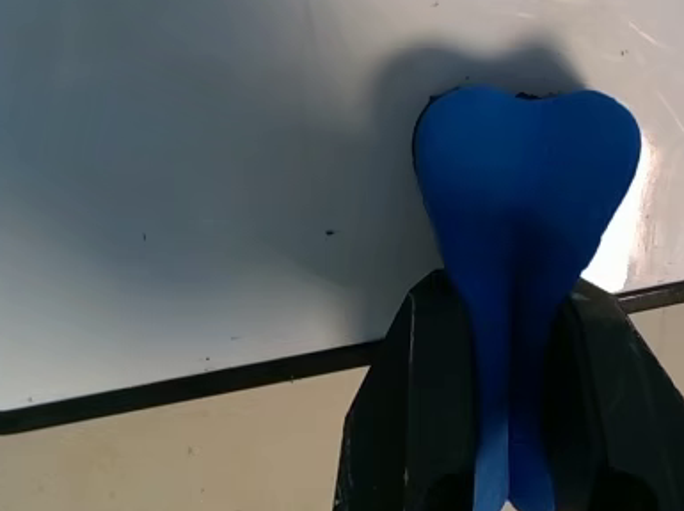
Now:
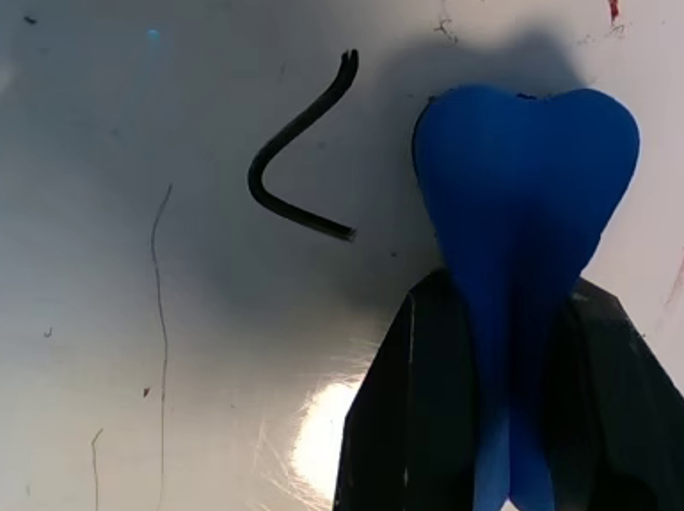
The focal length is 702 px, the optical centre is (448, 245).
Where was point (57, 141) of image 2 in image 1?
out of view
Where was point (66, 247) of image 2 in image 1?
out of view
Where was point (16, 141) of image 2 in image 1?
out of view
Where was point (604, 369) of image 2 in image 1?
on the gripper
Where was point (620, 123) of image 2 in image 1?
on the gripper
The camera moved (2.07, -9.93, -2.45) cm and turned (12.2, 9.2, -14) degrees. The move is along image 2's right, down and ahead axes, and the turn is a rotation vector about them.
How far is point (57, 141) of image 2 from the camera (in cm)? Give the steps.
In image 1: out of view, so can't triangulate
Estimated depth ≈ 10.7 cm
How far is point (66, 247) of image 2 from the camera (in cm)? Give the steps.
In image 1: out of view, so can't triangulate
Estimated depth ≈ 11.2 cm
